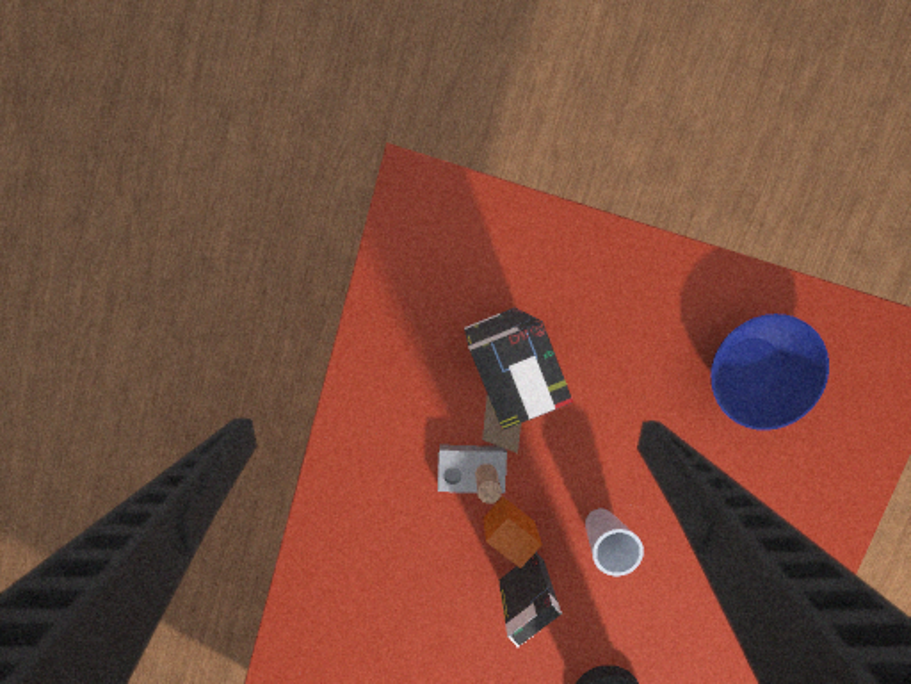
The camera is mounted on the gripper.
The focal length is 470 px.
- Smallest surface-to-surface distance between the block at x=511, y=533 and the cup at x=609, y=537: 5.4 cm
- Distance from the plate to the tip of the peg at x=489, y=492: 4.5 cm
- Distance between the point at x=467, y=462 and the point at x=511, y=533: 9.0 cm
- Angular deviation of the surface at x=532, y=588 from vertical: 0 degrees
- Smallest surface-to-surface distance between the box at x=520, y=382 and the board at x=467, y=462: 7.4 cm
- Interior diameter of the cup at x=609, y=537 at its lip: 4.7 cm
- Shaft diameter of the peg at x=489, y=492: 2.5 cm
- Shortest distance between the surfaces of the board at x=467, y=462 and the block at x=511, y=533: 1.1 cm
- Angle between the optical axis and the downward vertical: 8 degrees
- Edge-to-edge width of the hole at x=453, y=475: 2.1 cm
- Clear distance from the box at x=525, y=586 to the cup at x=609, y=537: 5.5 cm
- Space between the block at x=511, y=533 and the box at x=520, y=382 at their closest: 13.8 cm
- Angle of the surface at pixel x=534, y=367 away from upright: 90 degrees
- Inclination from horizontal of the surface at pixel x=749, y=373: 0 degrees
